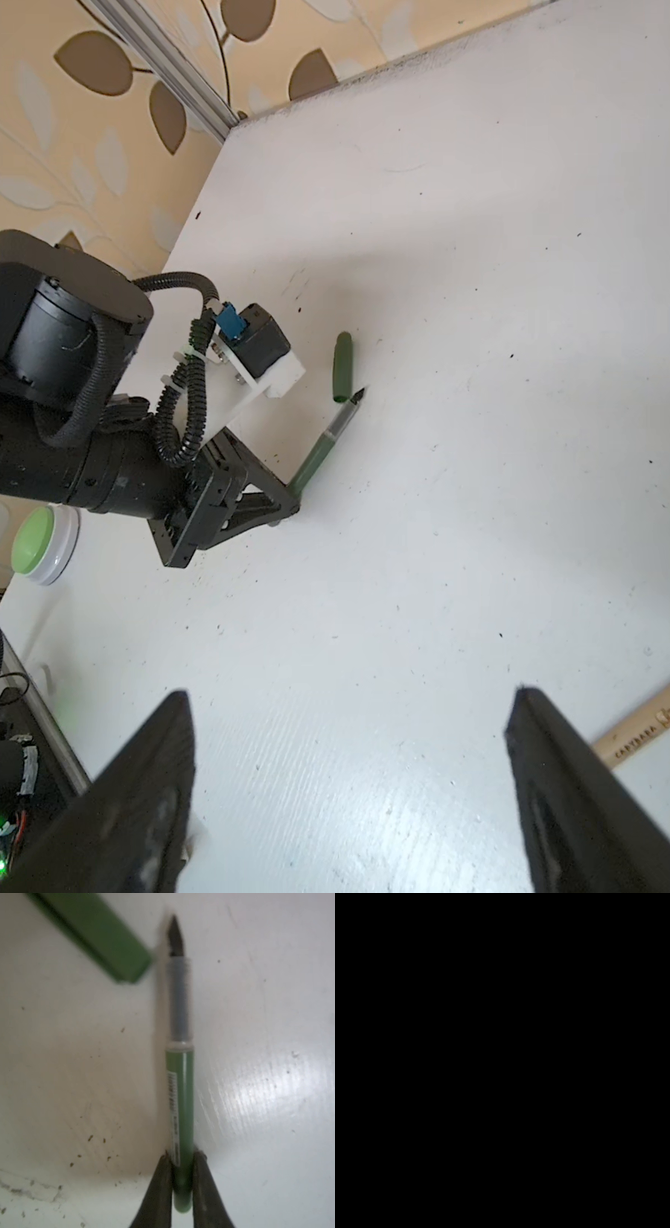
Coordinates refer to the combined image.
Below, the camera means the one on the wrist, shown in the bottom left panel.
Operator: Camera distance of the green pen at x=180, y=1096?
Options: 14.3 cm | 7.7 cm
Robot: 7.7 cm
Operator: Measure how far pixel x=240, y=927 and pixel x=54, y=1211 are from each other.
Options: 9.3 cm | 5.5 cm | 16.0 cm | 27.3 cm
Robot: 16.0 cm
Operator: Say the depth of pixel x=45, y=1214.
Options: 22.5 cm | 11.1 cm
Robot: 11.1 cm
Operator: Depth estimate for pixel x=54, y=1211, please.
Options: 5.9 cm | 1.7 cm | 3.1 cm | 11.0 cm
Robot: 11.0 cm
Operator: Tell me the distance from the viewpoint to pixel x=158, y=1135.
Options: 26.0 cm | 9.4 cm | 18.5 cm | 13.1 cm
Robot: 9.4 cm
